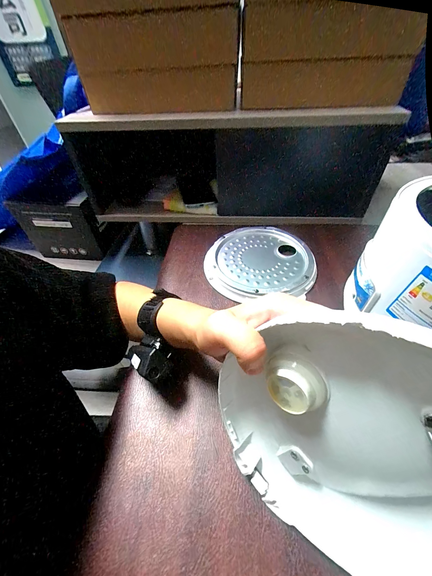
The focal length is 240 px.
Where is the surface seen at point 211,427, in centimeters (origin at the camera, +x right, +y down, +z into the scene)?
(-0.5, 15.8, 27.0)

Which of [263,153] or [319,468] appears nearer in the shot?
[319,468]

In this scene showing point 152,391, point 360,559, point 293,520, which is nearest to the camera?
point 360,559

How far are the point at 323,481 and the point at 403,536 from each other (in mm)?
56

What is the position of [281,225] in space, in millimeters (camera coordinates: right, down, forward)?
(151, -144, 550)

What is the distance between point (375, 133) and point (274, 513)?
0.573m

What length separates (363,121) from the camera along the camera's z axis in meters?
0.419

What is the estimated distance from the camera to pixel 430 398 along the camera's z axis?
128 millimetres

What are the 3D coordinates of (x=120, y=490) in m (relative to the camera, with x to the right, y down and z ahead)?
(-0.094, 0.199, 0.235)

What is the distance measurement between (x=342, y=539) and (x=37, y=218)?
77.4 cm

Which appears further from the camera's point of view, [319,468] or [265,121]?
[265,121]

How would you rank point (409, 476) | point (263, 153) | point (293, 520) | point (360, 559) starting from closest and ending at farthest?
point (409, 476), point (360, 559), point (293, 520), point (263, 153)

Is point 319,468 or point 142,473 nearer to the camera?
point 319,468

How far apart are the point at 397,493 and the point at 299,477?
0.076 metres

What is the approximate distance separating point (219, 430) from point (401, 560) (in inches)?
6.44

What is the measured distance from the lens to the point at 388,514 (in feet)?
0.592

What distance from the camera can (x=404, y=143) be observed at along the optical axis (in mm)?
752

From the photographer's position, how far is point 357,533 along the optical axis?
188 millimetres

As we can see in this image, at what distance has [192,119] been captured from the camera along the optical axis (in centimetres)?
42.1

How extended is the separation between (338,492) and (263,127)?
1.673 ft

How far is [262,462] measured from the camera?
233 millimetres

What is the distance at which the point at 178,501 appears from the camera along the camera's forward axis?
22.9 centimetres

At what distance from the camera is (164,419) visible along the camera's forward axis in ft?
0.914
